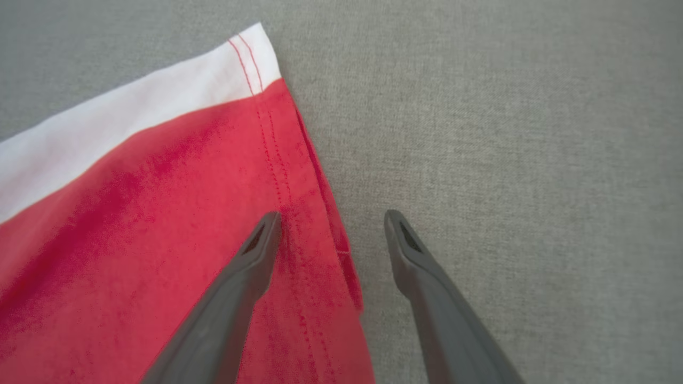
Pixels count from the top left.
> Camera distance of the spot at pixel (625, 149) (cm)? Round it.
11
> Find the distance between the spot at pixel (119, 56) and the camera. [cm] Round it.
15
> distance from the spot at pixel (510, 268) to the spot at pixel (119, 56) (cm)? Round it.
23
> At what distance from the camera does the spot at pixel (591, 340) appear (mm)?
91
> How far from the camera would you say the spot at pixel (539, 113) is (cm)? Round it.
11
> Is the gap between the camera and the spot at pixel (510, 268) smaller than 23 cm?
yes
